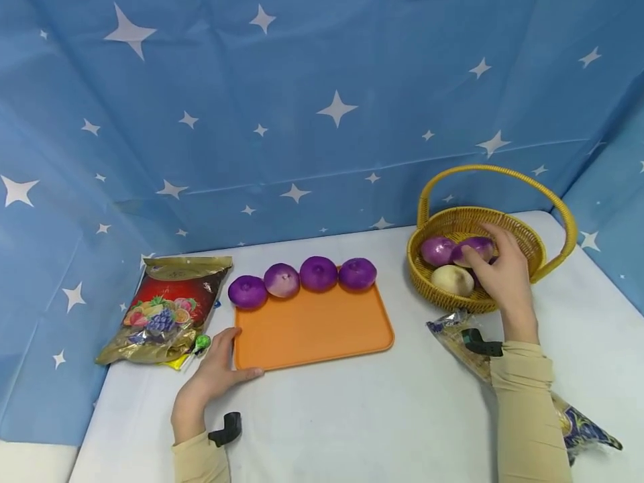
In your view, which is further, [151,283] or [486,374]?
[151,283]

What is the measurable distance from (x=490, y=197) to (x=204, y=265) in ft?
2.25

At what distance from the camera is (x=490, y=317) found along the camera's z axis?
1.948 feet

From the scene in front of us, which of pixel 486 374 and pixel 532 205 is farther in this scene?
pixel 532 205

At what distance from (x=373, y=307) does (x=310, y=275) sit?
0.15 m

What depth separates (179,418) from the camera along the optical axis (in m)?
0.44

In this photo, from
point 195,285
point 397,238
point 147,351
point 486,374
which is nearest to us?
point 486,374

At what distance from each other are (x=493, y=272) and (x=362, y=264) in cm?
24.1

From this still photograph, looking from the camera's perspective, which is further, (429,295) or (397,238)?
(397,238)

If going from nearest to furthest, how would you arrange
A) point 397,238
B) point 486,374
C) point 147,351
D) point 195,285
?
point 486,374 → point 147,351 → point 195,285 → point 397,238

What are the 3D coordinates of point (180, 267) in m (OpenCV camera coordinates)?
(-0.324, 0.067, 0.711)

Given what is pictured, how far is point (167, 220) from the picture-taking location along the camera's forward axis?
0.68m

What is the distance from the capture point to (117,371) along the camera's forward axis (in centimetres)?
59.4

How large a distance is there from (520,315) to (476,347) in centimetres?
8.5

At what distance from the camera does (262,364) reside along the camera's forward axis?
1.917 ft

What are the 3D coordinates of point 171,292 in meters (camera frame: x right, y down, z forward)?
(-0.314, 0.118, 0.644)

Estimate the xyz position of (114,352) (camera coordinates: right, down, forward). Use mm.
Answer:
(-397, 236, 586)

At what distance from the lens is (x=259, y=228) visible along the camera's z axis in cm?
74.5

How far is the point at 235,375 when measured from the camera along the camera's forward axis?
1.746 feet

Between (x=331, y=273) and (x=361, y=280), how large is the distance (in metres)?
0.07

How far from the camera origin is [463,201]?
2.416 feet

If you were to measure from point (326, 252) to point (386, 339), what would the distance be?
0.24 metres

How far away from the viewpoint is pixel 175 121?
48.6cm
